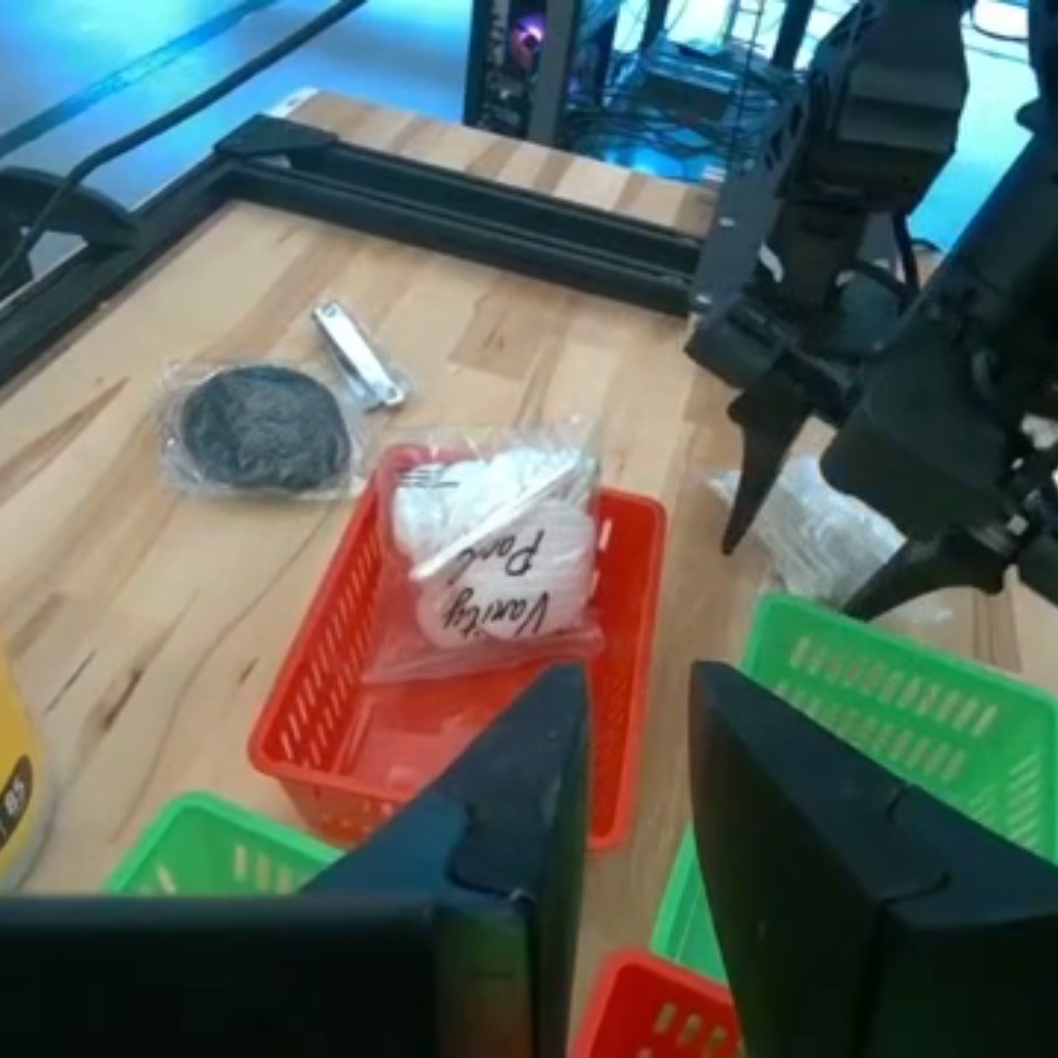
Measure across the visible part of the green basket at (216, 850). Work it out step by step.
Actual span ≈ 4.9 cm
Edges: (136, 844), (327, 844)
Span in pixels = 327 - 136 = 191 px
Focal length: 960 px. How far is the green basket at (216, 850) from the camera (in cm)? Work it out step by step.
Depth = focal length · actual span / span in pixels = 960 · 4.9 / 191 = 24.6 cm
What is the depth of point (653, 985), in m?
0.247
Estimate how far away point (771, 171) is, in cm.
52.4
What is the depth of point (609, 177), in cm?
70.1
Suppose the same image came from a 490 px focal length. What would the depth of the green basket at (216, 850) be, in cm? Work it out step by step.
Depth = focal length · actual span / span in pixels = 490 · 4.9 / 191 = 12.6 cm
